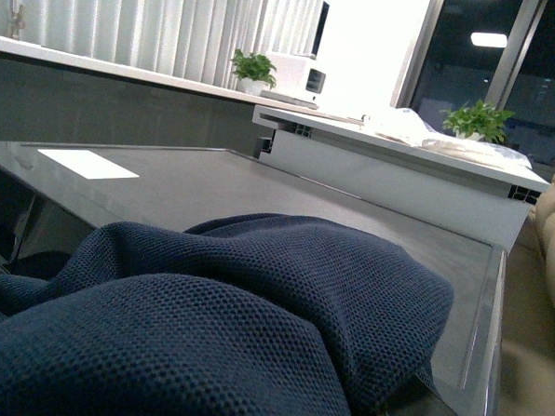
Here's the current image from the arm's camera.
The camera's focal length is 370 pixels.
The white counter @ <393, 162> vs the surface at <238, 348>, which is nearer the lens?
surface at <238, 348>
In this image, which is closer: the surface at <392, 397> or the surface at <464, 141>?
surface at <392, 397>
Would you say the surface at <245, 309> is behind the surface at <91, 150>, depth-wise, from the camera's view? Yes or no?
no
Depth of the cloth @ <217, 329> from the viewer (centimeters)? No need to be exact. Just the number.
6
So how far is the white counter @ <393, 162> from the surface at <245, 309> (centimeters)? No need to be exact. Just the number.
75
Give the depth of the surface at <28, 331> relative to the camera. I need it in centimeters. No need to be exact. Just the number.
7
